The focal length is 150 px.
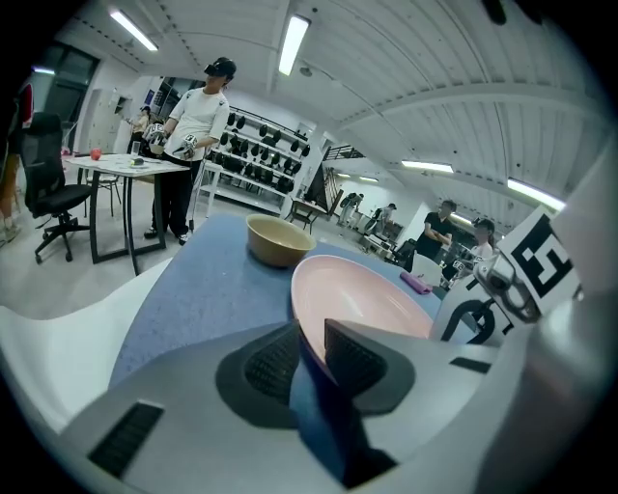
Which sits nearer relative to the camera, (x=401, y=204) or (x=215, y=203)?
(x=215, y=203)

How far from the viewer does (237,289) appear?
14.7 centimetres

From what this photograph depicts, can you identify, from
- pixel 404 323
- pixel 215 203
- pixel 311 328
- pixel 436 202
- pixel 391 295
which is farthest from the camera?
pixel 436 202

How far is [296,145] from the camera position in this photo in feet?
8.525

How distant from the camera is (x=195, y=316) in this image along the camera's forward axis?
0.319ft

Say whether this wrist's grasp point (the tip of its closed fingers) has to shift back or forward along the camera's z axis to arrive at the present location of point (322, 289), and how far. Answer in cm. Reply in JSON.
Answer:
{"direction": "forward", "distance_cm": 9.9}

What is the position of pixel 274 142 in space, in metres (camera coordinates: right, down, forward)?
(-0.676, -2.101, 2.512)

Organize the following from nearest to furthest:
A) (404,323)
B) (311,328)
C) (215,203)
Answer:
(311,328)
(404,323)
(215,203)

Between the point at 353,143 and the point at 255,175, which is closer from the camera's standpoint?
the point at 255,175

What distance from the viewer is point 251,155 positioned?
8.383ft

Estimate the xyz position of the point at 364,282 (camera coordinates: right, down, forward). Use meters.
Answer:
(0.109, 0.068, 0.270)

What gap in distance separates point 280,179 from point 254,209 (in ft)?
2.863

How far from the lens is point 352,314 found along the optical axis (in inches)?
7.73

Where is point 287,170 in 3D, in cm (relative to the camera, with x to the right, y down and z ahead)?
(-45.6, -165.1, 289.7)

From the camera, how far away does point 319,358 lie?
3.66 inches

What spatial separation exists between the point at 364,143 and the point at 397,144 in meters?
0.976

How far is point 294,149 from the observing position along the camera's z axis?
2642mm

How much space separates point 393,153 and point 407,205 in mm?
1677

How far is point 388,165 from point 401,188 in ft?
3.105

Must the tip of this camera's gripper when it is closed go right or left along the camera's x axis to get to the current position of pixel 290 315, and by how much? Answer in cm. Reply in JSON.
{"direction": "left", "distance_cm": 2.8}

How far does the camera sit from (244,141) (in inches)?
90.17

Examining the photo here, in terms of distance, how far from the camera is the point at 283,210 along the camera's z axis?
3301 millimetres

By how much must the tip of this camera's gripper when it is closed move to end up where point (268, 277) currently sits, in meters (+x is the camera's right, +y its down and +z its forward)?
(-0.061, -0.013, 0.081)

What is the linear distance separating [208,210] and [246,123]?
1977 mm

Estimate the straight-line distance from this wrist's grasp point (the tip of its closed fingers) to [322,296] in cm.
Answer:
8.9

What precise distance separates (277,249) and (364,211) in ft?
16.864

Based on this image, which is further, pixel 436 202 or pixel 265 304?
pixel 436 202
